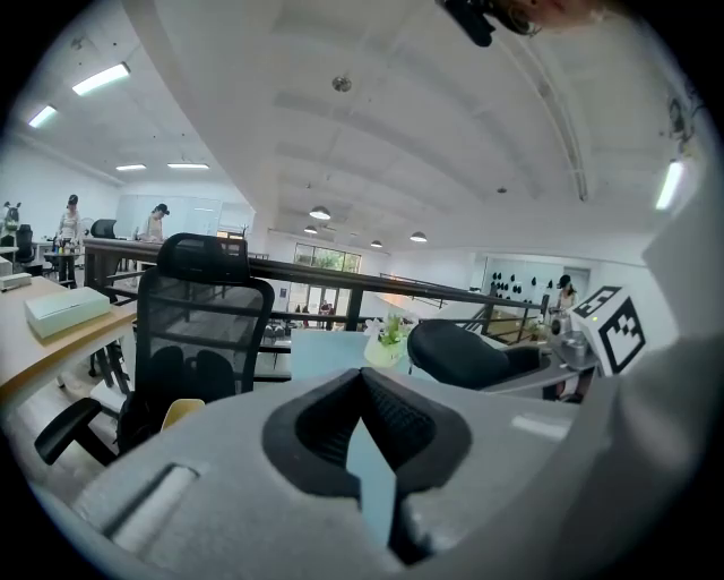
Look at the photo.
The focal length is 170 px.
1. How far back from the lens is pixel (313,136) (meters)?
2.671 m
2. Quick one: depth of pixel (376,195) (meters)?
4.594 m
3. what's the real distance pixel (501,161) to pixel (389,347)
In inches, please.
160.7 in
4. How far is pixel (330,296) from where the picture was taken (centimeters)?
583.7 cm
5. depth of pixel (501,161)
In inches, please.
90.4 in
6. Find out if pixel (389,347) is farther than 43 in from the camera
No
